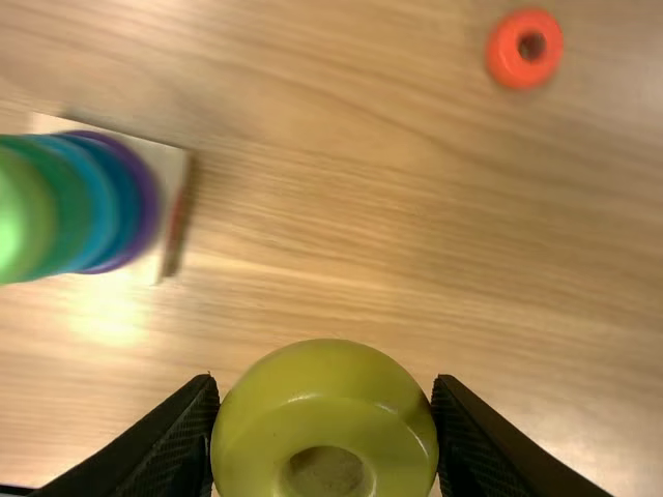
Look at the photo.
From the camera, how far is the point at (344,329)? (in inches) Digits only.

10.8

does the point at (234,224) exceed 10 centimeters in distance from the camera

yes

